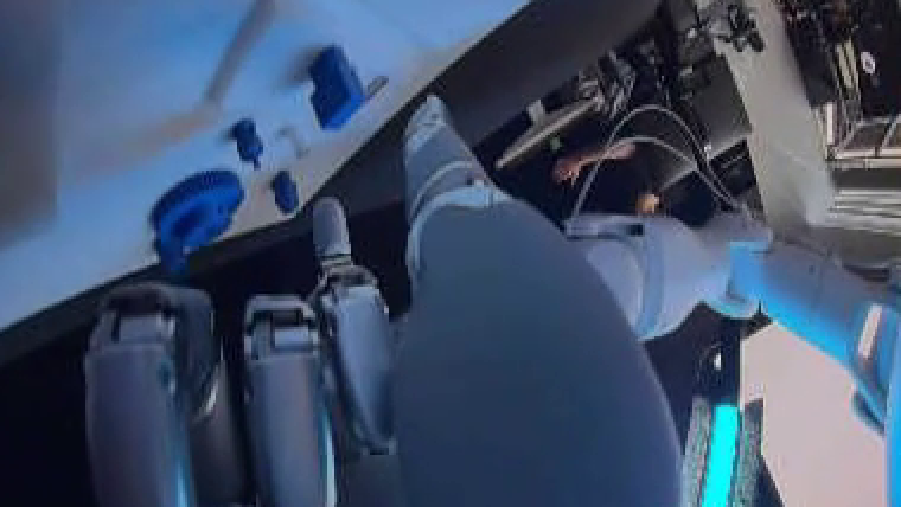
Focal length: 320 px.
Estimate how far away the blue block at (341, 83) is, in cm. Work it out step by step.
Physical span ≈ 2.4 cm
Opposite edges: (312, 99), (359, 75)
Apparent span = √((359 − 312)² + (99 − 75)²) = 53 px
Distance from the camera = focal length × physical span ÷ apparent span = 320 × 2.4 ÷ 53 = 14.5 cm
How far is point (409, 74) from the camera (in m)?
0.206
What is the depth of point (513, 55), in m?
0.287
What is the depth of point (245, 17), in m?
0.092
